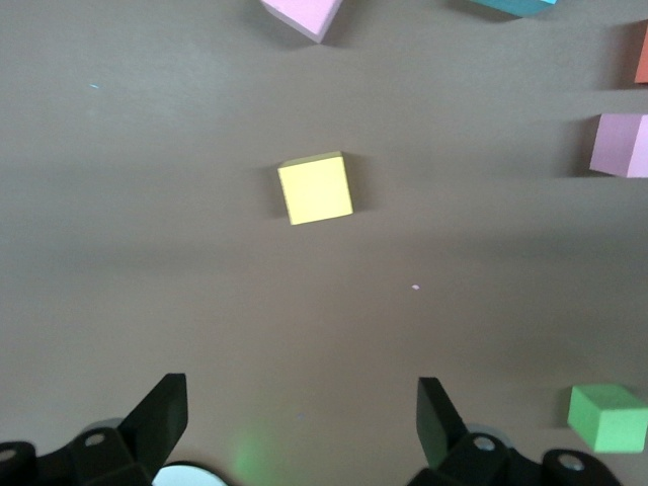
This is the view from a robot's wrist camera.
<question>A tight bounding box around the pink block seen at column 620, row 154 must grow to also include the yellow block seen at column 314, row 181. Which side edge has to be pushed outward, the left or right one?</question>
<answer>Left.</answer>
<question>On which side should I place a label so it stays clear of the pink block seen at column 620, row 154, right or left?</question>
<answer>Left.</answer>
